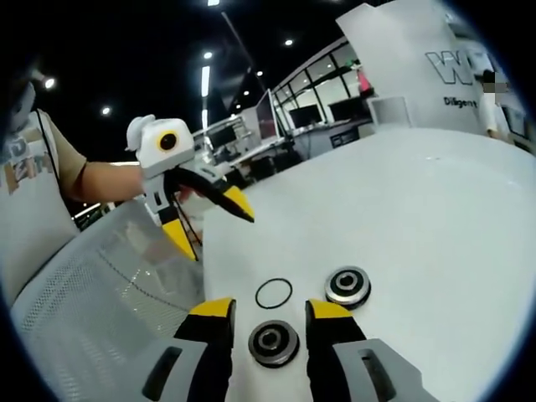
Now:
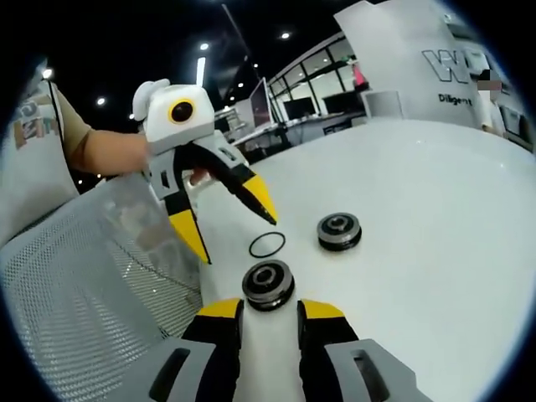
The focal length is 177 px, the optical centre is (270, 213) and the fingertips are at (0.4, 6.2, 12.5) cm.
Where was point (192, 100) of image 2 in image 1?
[175, 131]
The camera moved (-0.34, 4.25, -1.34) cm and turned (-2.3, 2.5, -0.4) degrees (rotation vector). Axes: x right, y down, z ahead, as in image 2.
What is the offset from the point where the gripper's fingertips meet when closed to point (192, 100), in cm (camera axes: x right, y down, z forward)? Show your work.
In image 1: (175, 131)
Lens distortion: too large to triangulate
Depth by eye ≈ 13.8 cm
Right of the camera ≈ -7.8 cm
Down from the camera ≈ -11.3 cm
From the fingertips = (right, down, depth) − fingertips = (-7.8, -11.3, 13.8) − (0.4, 6.2, 12.5) = (-8.2, -17.5, 1.3) cm
Between the fingers? no
